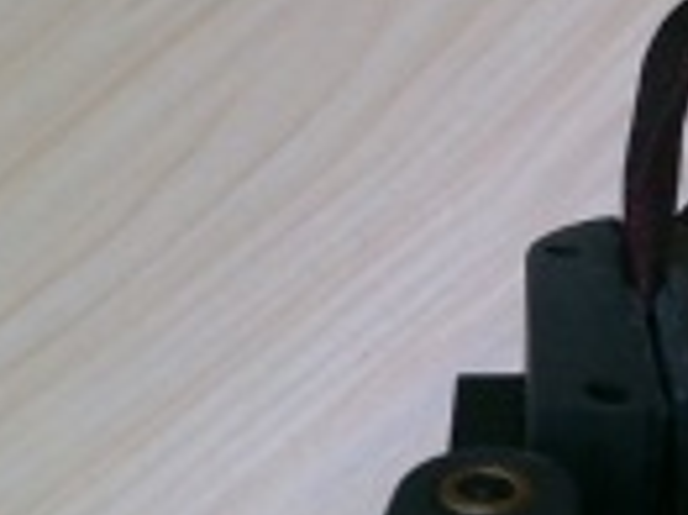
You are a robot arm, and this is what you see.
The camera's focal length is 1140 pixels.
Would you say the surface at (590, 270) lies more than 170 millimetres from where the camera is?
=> No
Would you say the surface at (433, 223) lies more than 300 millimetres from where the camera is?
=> No
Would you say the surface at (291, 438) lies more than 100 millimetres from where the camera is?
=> Yes
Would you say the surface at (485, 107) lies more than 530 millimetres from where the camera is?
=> No
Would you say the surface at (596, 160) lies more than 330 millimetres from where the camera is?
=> No
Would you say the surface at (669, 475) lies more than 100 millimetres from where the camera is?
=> No
